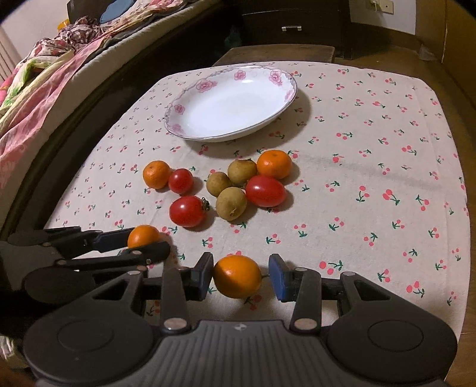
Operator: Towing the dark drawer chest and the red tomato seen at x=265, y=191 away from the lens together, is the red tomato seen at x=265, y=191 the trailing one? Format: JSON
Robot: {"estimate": "yes"}
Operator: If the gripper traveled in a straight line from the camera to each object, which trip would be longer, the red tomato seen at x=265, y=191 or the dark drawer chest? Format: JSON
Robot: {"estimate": "the dark drawer chest"}
